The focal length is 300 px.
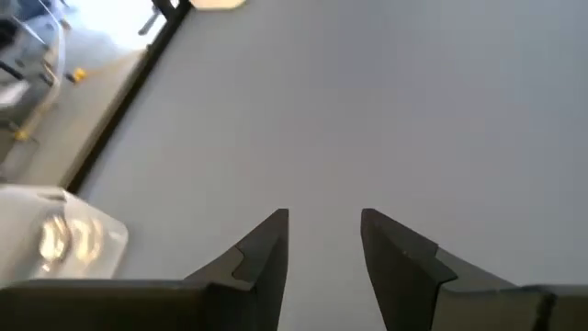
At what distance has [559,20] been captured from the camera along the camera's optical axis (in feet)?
0.93

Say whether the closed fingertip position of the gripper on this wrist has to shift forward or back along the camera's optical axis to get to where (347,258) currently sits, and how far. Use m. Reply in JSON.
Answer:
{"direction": "forward", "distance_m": 0.128}

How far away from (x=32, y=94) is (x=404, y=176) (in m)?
3.53

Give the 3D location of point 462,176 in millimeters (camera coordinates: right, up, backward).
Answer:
(134, -7, -239)

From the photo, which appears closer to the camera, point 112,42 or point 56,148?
point 56,148

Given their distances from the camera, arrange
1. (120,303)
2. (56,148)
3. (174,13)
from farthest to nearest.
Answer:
(56,148) > (174,13) > (120,303)

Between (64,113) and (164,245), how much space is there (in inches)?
107.96

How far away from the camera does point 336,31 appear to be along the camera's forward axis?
38.5 centimetres

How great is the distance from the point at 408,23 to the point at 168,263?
14.73 inches

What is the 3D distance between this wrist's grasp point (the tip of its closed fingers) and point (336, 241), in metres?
0.15

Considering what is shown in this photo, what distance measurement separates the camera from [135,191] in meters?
0.36

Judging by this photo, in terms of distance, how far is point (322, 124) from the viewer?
0.32 m

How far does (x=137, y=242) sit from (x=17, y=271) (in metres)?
0.16

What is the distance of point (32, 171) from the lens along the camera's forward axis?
211.4 centimetres

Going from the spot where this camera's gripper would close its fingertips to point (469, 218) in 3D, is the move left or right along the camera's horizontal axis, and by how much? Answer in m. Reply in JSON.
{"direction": "right", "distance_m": 0.120}

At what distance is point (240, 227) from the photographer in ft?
0.94

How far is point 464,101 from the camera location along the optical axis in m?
0.27

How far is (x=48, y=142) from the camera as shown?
7.339ft

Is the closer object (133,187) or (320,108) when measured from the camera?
(320,108)

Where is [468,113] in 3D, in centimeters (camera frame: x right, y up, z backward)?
(15.4, 4.9, -26.6)

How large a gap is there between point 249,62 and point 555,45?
0.34 meters

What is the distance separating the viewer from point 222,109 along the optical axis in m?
0.38

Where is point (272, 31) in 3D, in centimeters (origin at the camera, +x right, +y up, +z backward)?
(-3.6, 20.0, -43.3)

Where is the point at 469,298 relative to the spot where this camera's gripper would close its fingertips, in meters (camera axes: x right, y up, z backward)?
(0.019, -0.003, 0.060)

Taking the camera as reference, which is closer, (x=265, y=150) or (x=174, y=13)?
(x=265, y=150)

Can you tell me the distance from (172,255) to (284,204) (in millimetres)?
125

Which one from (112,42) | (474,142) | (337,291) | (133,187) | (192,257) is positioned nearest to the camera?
(337,291)
